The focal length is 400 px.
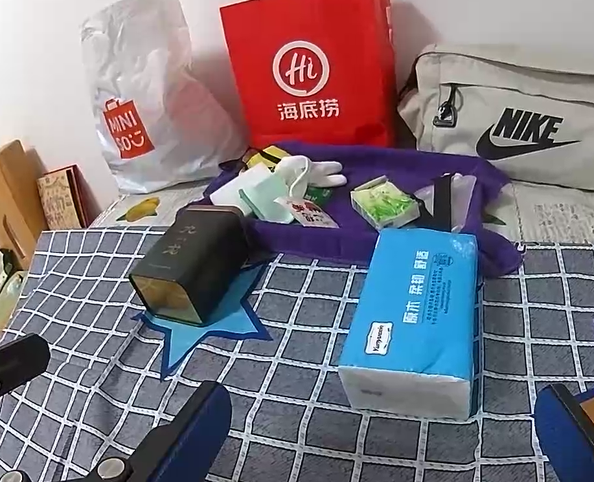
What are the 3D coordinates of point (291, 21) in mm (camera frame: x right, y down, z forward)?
(-22, -308, 503)

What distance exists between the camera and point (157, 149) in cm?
59.3

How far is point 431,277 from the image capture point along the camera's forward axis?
290mm

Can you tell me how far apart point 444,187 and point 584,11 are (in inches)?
17.00

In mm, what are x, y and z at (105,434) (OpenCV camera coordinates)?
(-178, 160, 293)

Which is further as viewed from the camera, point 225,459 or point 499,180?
point 499,180

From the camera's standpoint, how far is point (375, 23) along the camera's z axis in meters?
0.474

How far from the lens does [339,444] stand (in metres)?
0.254

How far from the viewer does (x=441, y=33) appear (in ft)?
1.853

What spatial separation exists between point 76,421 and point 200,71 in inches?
24.74

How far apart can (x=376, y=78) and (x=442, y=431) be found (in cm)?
45.6

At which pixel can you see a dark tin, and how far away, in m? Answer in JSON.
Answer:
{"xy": [194, 266], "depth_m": 0.372}

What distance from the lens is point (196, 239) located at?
1.309ft

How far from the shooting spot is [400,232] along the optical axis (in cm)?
34.6

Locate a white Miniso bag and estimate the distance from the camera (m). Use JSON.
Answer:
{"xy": [142, 95], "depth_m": 0.540}

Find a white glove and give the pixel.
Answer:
(314, 173)

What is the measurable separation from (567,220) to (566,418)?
419mm

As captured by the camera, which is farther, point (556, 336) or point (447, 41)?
point (447, 41)

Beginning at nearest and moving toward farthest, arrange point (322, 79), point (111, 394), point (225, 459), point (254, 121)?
point (225, 459) → point (111, 394) → point (322, 79) → point (254, 121)

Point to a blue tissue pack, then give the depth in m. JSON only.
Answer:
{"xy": [416, 321], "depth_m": 0.259}

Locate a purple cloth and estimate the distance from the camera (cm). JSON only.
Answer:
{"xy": [376, 166], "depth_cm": 55.7}

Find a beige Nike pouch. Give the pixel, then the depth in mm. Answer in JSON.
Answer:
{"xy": [531, 114], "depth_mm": 440}

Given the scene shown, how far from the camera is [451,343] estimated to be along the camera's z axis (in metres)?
0.240
